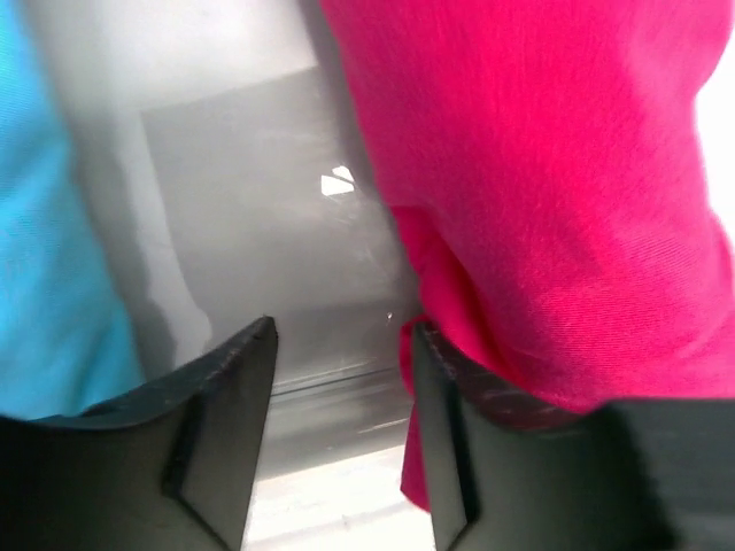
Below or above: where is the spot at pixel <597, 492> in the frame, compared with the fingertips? below
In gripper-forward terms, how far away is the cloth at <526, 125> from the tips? ~6 millimeters
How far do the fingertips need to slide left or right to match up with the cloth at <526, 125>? 41 millimeters to the right
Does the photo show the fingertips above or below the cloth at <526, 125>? below
